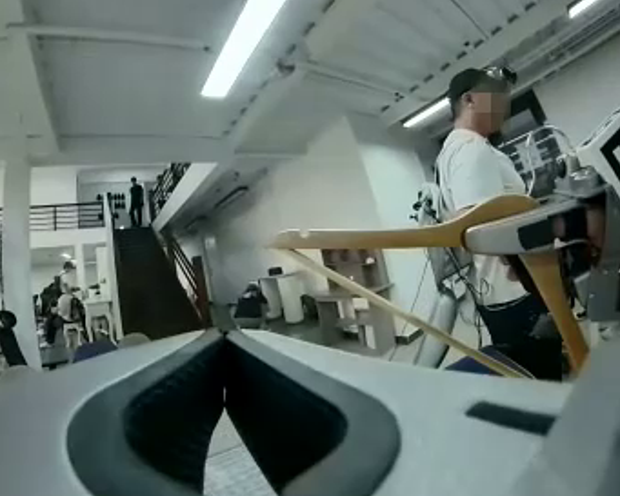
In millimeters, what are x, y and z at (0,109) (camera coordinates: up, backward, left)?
(1085, -1114, 2472)

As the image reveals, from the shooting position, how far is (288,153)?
3639mm

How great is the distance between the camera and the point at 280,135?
343.2cm

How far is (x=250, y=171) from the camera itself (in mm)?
4559

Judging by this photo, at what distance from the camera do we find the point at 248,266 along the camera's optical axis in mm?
5274

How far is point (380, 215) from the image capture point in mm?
3274

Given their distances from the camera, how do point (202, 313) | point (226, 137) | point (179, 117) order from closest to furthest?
point (179, 117) → point (226, 137) → point (202, 313)

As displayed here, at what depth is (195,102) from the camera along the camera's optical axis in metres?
2.20

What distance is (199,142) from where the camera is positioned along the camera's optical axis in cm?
285.8

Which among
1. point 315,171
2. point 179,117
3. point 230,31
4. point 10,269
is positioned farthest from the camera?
point 315,171

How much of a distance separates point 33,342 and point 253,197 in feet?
12.88

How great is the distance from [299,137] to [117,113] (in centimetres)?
239.3

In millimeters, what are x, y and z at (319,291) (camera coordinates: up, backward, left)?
(-613, -4007, -135)

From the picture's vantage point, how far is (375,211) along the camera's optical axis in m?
3.32

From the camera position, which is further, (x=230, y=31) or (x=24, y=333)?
(x=24, y=333)

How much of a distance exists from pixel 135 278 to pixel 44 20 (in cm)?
476.4

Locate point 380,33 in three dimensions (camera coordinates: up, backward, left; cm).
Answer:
(176.6, -200.4, -73.2)

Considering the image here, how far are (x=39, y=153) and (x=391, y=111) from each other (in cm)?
428.4

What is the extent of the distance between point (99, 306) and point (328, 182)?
12.581ft

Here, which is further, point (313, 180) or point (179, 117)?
point (313, 180)

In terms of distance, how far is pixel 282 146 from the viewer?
359.5cm

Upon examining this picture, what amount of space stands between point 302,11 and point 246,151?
1934 mm

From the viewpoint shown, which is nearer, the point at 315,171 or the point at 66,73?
the point at 66,73
